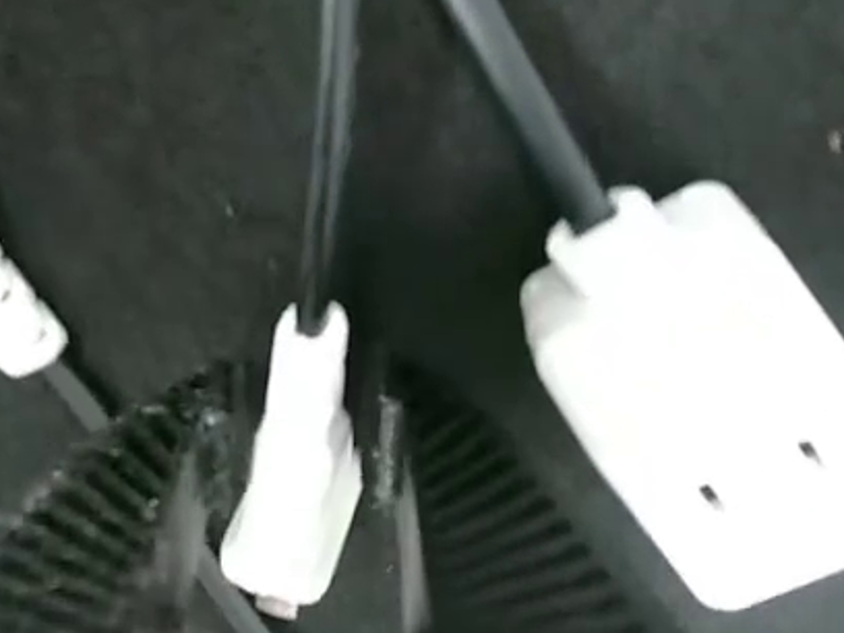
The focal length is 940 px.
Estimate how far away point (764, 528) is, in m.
0.111
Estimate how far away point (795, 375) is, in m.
0.102
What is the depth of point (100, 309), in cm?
12.1
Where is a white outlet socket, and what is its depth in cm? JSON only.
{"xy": [725, 394], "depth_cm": 10.3}
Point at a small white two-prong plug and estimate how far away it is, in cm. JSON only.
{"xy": [294, 476], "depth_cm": 11.5}
